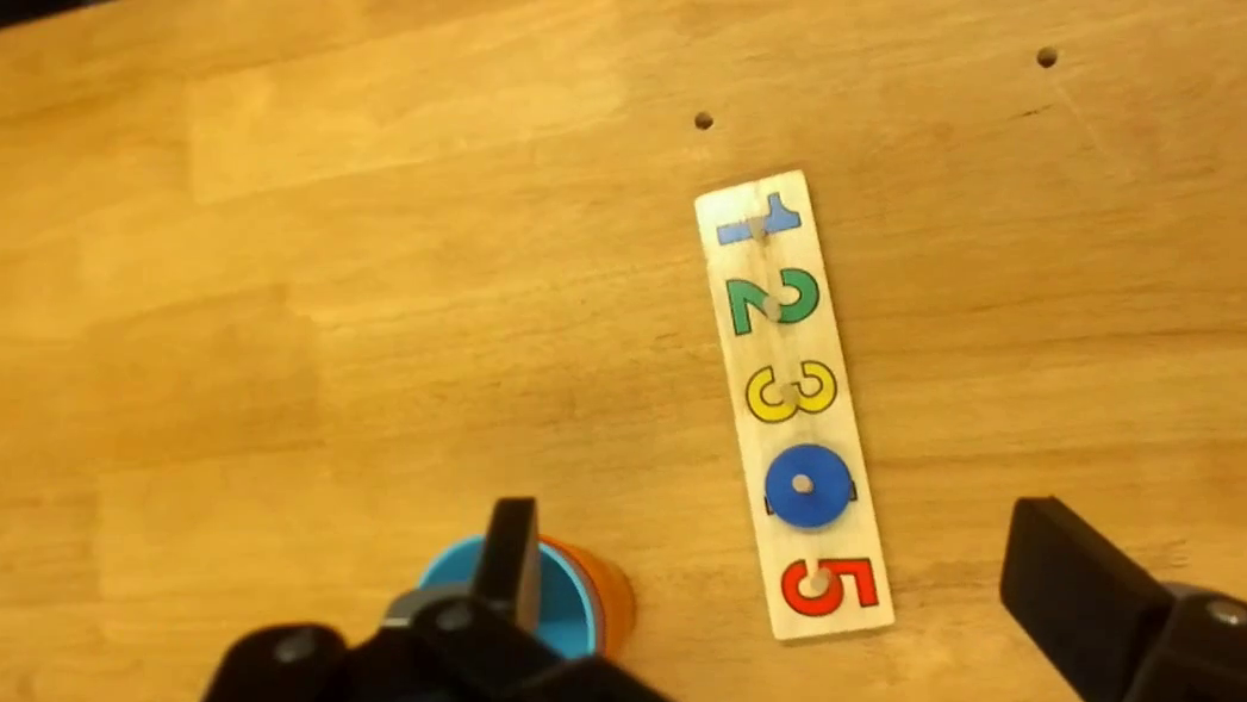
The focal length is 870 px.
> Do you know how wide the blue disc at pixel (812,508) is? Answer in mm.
38
